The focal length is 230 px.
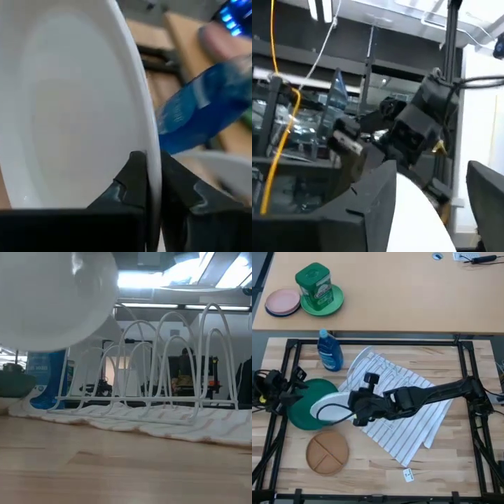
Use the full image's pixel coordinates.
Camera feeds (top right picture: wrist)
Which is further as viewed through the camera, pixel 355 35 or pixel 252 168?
pixel 355 35

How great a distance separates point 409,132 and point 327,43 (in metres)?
2.587

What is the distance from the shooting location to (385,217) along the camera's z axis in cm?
7.7

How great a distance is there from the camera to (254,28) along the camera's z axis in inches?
99.22

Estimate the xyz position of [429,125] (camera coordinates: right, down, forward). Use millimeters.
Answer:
(66, -1, 283)

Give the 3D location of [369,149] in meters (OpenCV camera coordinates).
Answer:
(-0.009, 0.030, 0.291)

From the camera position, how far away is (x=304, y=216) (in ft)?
0.121

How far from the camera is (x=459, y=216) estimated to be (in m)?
1.743

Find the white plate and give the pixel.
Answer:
[419, 210]

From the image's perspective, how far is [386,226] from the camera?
78 mm

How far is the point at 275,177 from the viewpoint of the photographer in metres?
1.039

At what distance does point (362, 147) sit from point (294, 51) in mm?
2546

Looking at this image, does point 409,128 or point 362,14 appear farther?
point 362,14

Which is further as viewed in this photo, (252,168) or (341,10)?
(341,10)

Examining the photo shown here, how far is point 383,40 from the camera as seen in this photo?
2730 mm

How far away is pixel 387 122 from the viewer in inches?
16.24

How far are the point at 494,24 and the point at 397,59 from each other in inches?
45.93

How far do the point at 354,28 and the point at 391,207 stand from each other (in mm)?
2887
